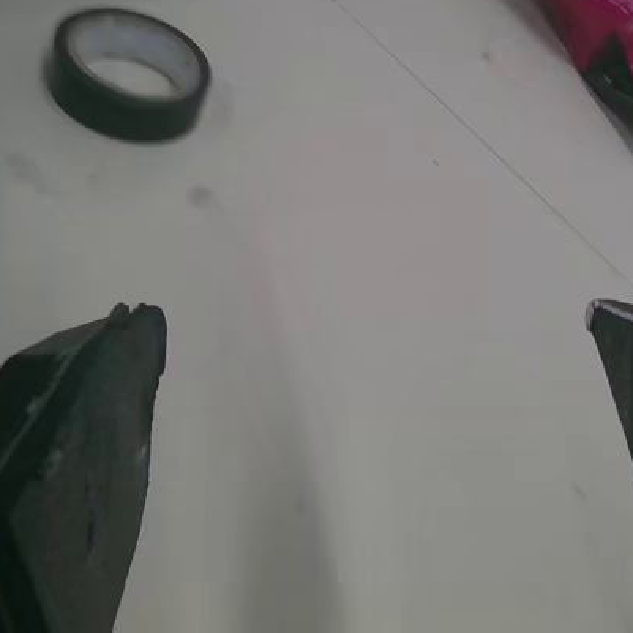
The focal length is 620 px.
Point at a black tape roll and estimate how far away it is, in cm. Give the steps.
Pixel: (90, 37)
Edges: (53, 50), (202, 100)
Apparent size = sqrt((202 - 53)^2 + (100 - 50)^2) = 157 px
Real size ≈ 4.9 cm
Distance from the camera = focal length * real size / apparent size = 620 * 4.9 / 157 = 19.4 cm
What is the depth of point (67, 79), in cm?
19.4
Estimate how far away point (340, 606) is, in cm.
13.9
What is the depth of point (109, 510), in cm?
7.2
